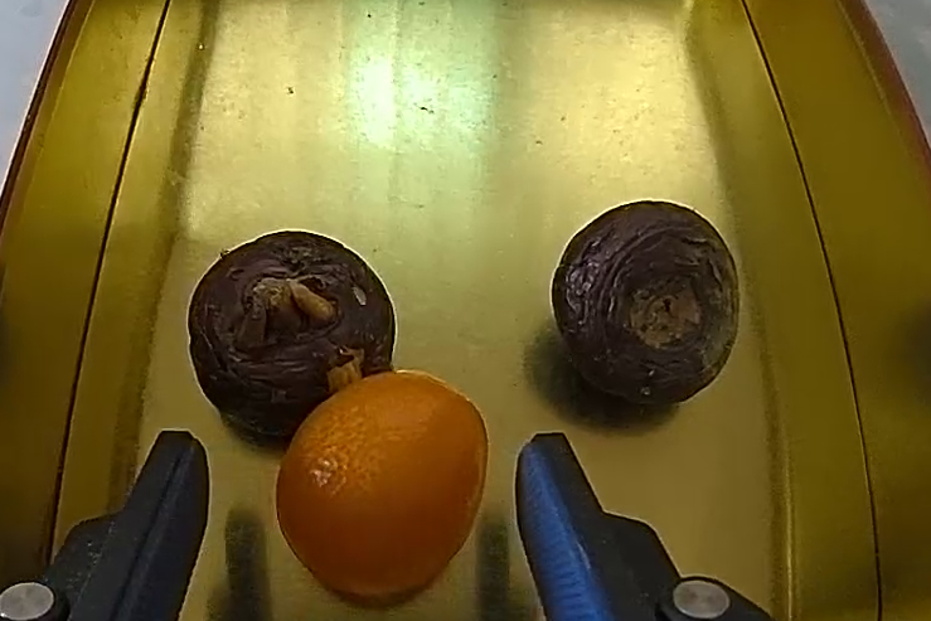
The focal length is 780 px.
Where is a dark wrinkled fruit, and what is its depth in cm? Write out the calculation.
Pixel: (286, 320)
Edges: (199, 384), (369, 268)
Span in the image = √((369 - 199)² + (384 - 268)²) = 206 px
Physical span ≈ 3.9 cm
Depth = focal length · physical span / span in the image = 780 · 3.9 / 206 = 14.8 cm
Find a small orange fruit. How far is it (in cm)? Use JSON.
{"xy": [383, 474], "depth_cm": 11.8}
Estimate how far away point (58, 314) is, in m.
0.147
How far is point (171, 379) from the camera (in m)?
0.159
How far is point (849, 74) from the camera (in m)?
0.155
